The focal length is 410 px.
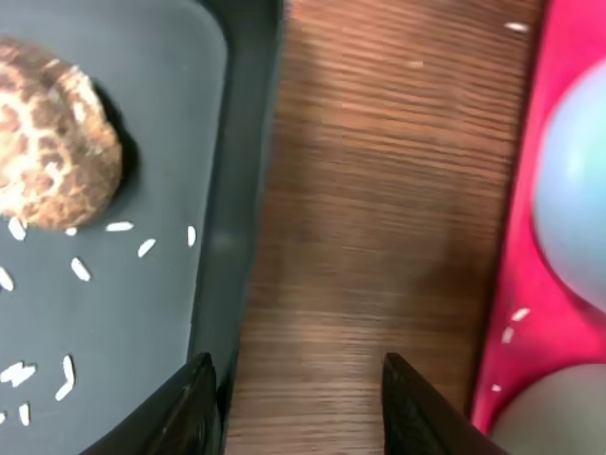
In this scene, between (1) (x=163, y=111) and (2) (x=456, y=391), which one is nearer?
(1) (x=163, y=111)

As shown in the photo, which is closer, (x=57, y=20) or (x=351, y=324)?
(x=57, y=20)

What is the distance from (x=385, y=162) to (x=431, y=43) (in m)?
0.044

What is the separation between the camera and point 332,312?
0.145m

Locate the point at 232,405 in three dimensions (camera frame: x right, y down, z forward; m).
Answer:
(-0.024, 0.061, 0.140)

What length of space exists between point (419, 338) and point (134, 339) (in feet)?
0.329

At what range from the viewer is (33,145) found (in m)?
0.096

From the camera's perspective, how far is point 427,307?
0.153 m

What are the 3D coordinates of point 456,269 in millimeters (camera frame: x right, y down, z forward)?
(58, 16, 154)

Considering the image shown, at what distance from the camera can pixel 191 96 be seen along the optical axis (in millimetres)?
122

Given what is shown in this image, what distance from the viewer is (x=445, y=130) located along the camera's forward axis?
0.479 ft

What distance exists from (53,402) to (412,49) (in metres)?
0.162

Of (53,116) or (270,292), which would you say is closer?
(53,116)

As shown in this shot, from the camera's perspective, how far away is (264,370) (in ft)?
0.465

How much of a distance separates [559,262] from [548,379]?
47 millimetres

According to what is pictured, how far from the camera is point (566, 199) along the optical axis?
0.129 m

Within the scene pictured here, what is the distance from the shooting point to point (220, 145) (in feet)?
0.411
